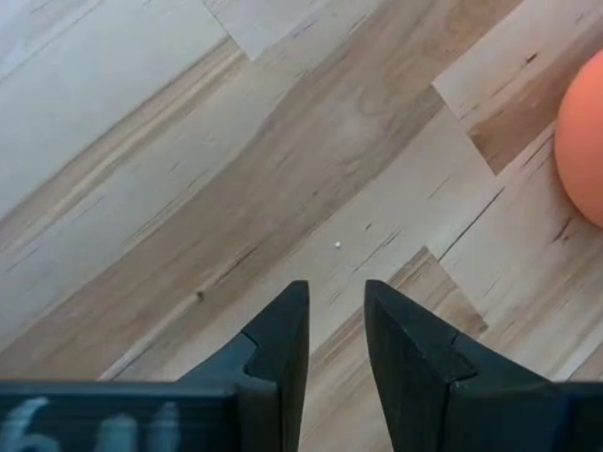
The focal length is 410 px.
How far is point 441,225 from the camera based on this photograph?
5.96 inches

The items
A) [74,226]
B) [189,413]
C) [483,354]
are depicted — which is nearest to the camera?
[189,413]

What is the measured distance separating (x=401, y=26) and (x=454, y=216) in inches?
2.81

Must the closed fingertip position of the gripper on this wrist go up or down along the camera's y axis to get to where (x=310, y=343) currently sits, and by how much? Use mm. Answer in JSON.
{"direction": "down", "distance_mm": 21}

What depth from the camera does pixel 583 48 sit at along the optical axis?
162 mm

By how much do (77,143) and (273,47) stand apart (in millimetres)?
69

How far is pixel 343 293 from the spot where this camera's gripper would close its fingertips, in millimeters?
35

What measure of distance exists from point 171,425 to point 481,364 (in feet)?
0.156

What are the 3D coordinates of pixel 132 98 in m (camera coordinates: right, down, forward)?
(-0.052, -0.040, 0.127)

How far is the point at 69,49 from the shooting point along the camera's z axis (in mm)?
122

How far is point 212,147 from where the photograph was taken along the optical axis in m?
0.132

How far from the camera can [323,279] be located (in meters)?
0.142

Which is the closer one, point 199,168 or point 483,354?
point 483,354

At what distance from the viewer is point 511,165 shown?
157 mm

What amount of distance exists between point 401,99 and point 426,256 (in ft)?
0.190

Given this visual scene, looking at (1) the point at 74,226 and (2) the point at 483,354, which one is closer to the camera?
(2) the point at 483,354

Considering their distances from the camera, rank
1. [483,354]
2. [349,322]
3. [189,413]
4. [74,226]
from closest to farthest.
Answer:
1. [189,413]
2. [483,354]
3. [74,226]
4. [349,322]

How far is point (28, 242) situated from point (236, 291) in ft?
0.212

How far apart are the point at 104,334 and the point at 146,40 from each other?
93 millimetres

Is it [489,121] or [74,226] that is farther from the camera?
[489,121]

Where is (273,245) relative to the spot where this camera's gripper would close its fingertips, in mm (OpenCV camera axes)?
(-20, -13, 29)

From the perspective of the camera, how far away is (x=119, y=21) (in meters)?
0.125

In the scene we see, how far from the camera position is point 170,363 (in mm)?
132

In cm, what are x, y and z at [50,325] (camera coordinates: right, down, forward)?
(-7.7, 3.1, 12.4)

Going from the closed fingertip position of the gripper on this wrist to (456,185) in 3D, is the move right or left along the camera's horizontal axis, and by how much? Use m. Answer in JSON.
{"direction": "right", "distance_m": 0.047}

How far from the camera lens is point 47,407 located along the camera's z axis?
0.035 meters

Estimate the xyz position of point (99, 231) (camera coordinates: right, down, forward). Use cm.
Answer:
(-6.3, 0.2, 12.6)
